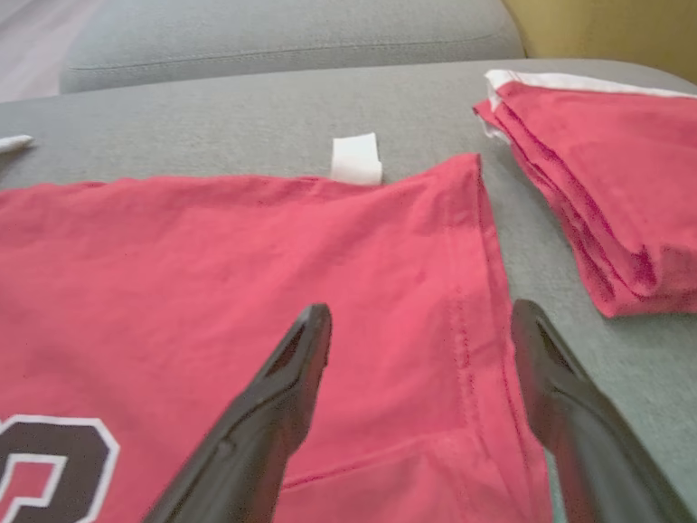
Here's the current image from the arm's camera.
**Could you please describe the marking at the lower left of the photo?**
Black figure with a white outline

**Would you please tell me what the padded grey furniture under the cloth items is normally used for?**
It looks like a sofa or similar seat, which is normally used for sitting on.

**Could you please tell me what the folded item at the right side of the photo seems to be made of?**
It seems to be made of soft fabric.

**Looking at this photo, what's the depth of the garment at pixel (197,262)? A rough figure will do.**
~211 millimetres

